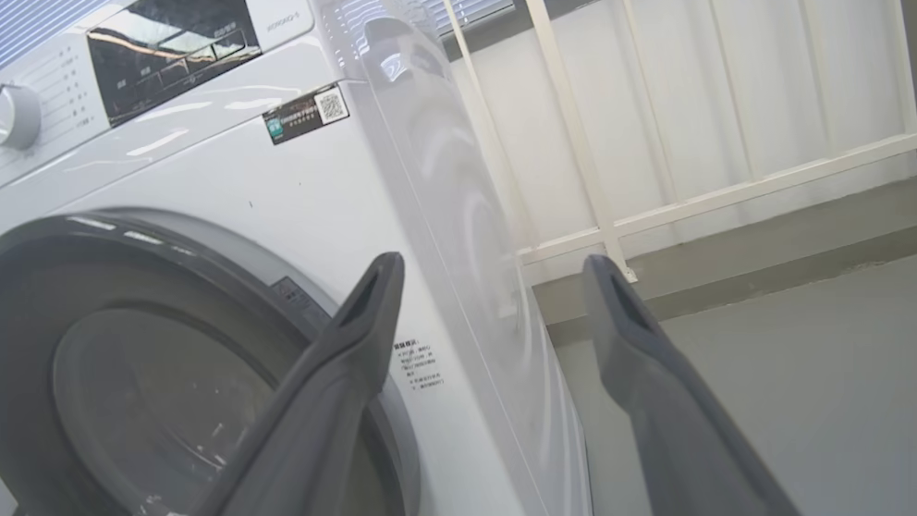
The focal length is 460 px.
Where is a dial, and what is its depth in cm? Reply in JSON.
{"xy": [11, 115], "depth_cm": 37.4}
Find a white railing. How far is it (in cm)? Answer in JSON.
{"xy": [813, 170], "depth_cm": 103.8}
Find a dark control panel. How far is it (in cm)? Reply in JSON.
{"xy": [167, 59], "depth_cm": 34.8}
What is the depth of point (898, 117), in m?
1.04
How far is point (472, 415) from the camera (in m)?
0.37
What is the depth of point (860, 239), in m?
0.98
